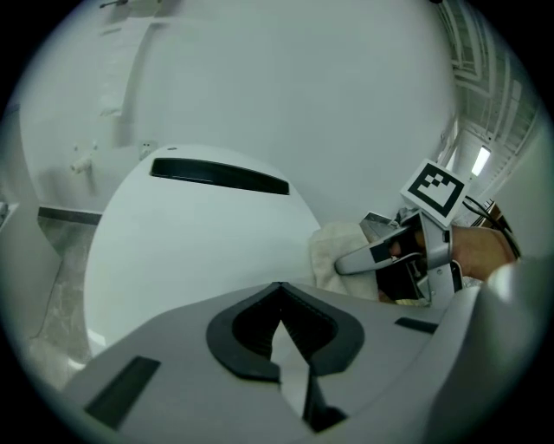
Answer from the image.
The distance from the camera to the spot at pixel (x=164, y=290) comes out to 10.0 centimetres.
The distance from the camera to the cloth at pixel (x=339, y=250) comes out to 17.7 centimetres.
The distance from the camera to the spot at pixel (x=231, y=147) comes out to 45.0 centimetres.
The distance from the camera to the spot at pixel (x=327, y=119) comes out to 46.5 centimetres.
